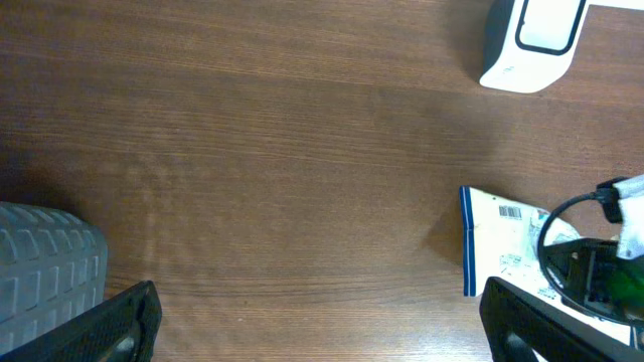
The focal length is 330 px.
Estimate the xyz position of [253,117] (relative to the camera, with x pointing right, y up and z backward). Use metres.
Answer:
(-0.087, 0.080, -0.402)

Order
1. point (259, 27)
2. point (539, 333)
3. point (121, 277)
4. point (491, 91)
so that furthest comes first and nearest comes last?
point (491, 91) > point (259, 27) > point (121, 277) > point (539, 333)

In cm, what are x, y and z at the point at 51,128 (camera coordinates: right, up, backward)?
(-31.5, 6.2, -37.4)

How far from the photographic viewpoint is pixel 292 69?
1.356 feet

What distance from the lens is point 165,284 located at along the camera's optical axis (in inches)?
14.73

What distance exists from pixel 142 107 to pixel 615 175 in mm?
635

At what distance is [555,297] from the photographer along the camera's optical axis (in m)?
0.368

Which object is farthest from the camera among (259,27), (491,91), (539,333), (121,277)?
(491,91)

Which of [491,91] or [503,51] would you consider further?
[491,91]

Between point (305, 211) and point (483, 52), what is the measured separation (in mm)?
325

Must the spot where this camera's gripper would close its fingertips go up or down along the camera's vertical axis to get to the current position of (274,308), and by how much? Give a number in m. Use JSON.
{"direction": "down", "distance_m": 0.116}

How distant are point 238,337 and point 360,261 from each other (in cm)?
16.8

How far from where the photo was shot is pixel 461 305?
412 millimetres

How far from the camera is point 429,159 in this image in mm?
424

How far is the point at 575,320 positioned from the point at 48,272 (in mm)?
334

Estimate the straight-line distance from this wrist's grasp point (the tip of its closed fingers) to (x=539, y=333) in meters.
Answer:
0.054

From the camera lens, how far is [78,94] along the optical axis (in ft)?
1.251

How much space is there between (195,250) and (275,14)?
0.310 meters

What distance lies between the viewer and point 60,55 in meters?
0.382

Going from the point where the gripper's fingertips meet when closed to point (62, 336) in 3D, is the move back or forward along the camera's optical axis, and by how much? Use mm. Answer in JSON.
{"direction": "back", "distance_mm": 31}

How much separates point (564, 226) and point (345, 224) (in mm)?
280

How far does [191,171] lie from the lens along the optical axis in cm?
38.9

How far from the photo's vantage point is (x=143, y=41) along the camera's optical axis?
395 mm

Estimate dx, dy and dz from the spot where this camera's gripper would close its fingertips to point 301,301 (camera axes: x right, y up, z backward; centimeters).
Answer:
(-2.5, -10.9, -29.5)

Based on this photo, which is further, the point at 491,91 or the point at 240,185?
the point at 491,91

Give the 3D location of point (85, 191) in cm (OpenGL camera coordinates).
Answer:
(-27.5, -1.1, -37.3)

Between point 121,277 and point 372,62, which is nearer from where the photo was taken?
point 121,277
